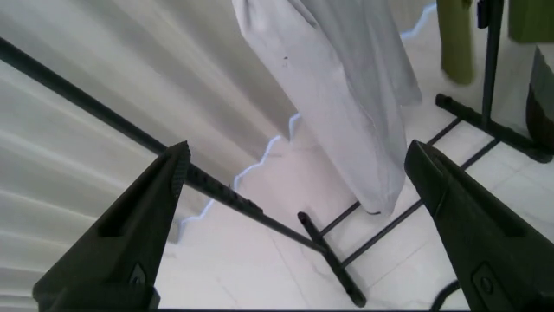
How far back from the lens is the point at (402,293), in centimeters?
Somewhere near 86.4 centimeters.

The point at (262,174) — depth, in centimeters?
It's 141.0 centimeters away.

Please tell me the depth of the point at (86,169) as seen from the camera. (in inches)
About 40.9 inches.

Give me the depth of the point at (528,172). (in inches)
33.6 inches.

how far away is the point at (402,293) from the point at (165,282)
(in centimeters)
Estimated: 107.3 centimeters.

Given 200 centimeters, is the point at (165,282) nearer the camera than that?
yes

